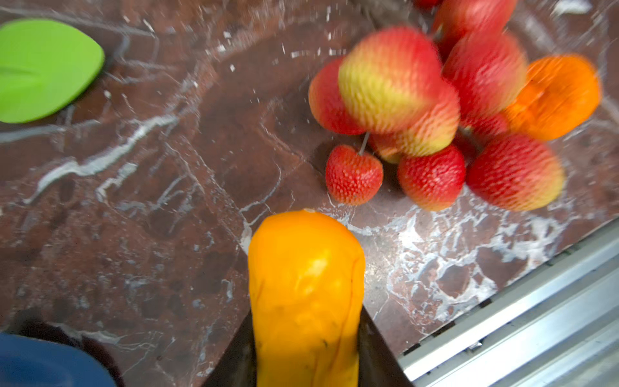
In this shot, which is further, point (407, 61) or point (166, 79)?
point (166, 79)

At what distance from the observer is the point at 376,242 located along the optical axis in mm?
165

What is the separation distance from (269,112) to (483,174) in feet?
0.474

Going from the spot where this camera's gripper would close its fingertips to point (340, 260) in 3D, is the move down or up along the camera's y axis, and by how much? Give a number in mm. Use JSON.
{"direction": "up", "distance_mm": 30}

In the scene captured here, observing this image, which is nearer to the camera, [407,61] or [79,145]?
[407,61]

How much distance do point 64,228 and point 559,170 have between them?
313 mm

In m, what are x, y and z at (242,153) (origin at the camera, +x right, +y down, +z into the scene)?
(-0.051, -0.028, 0.168)

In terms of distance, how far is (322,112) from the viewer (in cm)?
11.7

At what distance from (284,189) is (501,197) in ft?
0.430

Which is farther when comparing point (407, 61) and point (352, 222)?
point (352, 222)

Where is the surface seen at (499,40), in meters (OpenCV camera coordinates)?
(0.090, -0.067, 0.101)

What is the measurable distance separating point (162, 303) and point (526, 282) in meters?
0.277

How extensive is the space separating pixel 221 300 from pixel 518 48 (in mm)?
223

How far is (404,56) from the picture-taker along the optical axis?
0.243 feet

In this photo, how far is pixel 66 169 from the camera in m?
0.166

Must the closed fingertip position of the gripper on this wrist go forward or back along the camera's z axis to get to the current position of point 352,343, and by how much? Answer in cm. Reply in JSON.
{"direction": "back", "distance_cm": 2.2}

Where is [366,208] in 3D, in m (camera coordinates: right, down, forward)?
(0.045, 0.011, 0.166)

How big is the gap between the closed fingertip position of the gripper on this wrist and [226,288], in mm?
93

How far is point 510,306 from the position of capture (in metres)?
0.164

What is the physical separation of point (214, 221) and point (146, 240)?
53 millimetres

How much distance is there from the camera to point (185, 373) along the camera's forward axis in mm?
160

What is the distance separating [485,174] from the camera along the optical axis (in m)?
0.116

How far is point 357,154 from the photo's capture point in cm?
13.5

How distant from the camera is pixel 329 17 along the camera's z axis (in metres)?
0.174

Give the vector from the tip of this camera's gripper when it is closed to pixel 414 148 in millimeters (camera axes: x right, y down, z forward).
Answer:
(52, -71, 12)
